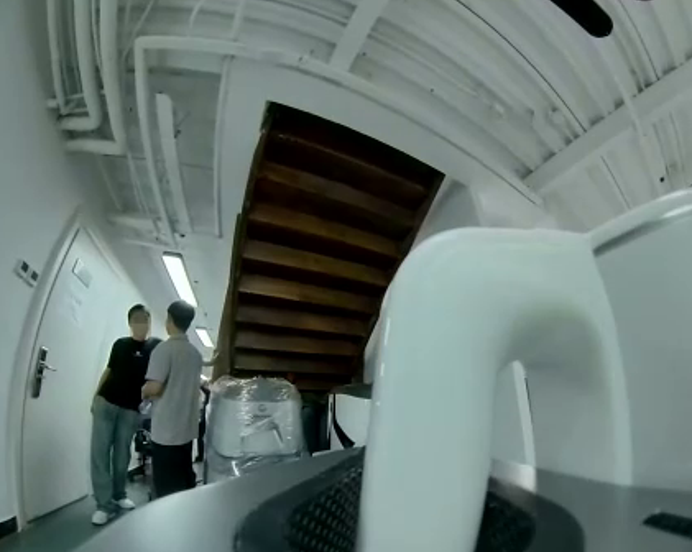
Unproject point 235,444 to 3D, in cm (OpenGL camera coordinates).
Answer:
(-63.9, -86.4, -113.8)

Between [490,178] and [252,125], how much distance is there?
1598 millimetres

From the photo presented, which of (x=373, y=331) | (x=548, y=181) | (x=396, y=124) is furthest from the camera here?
(x=373, y=331)

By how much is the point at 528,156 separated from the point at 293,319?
2.421 meters

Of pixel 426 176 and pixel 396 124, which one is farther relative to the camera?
pixel 426 176

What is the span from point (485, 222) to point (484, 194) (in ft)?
1.231

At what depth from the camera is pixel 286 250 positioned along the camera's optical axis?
6.439ft

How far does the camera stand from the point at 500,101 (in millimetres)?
1321

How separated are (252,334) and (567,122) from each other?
3149 millimetres

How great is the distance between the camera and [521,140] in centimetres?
150.8

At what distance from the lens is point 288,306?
88.57 inches

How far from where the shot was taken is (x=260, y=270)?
80.17 inches

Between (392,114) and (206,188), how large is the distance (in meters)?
1.644

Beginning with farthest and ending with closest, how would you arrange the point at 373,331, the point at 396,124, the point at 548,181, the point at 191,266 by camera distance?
the point at 191,266 > the point at 373,331 > the point at 548,181 > the point at 396,124

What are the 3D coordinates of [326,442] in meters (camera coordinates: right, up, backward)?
(-0.193, -1.190, -1.568)

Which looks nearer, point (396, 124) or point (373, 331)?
point (396, 124)

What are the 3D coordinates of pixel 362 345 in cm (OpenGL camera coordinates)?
(15.8, -73.1, -253.7)

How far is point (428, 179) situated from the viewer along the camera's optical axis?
1.835 metres

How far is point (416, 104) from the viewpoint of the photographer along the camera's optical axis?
145.6 centimetres

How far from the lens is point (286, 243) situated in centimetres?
197.2

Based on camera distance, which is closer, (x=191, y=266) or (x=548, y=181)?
(x=548, y=181)

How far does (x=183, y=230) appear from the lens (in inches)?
91.65

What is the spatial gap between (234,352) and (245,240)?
3.584 feet
